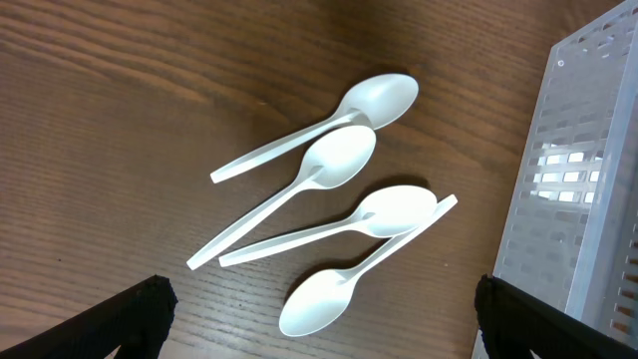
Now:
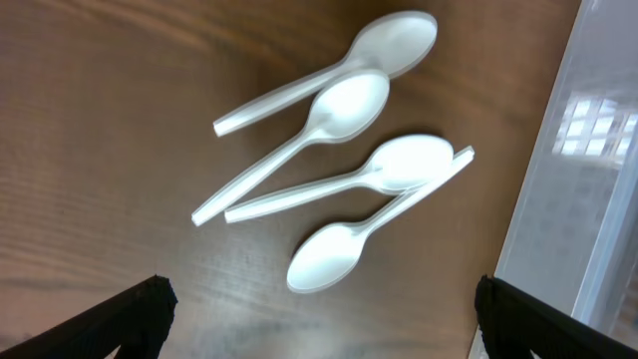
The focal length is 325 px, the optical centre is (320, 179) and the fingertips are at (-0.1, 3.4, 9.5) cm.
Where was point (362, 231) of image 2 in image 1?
[353, 276]
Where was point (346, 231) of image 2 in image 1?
[337, 276]
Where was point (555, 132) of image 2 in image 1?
[531, 179]
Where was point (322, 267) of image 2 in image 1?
[313, 313]
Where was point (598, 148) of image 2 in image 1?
[569, 194]
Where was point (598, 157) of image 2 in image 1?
[570, 202]
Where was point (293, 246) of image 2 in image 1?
[286, 291]
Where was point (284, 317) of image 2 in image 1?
out of view
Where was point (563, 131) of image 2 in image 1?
[538, 178]
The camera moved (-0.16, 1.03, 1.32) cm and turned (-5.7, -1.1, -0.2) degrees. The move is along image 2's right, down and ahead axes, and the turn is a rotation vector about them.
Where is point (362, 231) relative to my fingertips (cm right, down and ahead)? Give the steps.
Match in image 1: (353, 276)
Lens distortion: small
Corrected for the turn = (353, 276) rotated by (5.7, 1.1, 0.2) degrees = (358, 242)
Parallax in y = 242 - 231 = 11 px
Pixels from centre = 242 - 179 = 63 px
Depth = (focal length * move down - pixels from centre * move ahead) / parallax = (325 * 1.03 - 63 * 1.32) / 11 = (334.75 - 83.16) / 11 = 251.59 / 11 = 22.9 cm
Right of the camera = (x - centre x) * depth / focal length = (362 - 320) * 22.9 / 325 = 3.0 cm
Down from the camera = (y - centre y) * depth / focal length = (231 - 179) * 22.9 / 325 = 3.7 cm
Offset = (right, down, depth) - fingertips = (3.0, 3.7, 22.9) - (-0.1, 3.4, 9.5) = (3.1, 0.3, 13.4) cm
Would the fingertips close on that exact spot? no
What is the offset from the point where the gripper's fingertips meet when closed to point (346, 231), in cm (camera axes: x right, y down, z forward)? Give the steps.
Match in image 1: (337, 276)
Lens distortion: small
Corrected for the turn = (337, 276) rotated by (5.7, 1.1, 0.2) degrees = (343, 242)
Parallax in y = 242 - 231 = 11 px
Pixels from centre = 242 - 179 = 63 px
Depth = (focal length * move down - pixels from centre * move ahead) / parallax = (325 * 1.03 - 63 * 1.32) / 11 = (334.75 - 83.16) / 11 = 251.59 / 11 = 22.9 cm
Right of the camera = (x - centre x) * depth / focal length = (346 - 320) * 22.9 / 325 = 1.8 cm
Down from the camera = (y - centre y) * depth / focal length = (231 - 179) * 22.9 / 325 = 3.7 cm
Offset = (right, down, depth) - fingertips = (1.8, 3.7, 22.9) - (-0.1, 3.4, 9.5) = (1.9, 0.3, 13.4) cm
Would the fingertips close on that exact spot? no
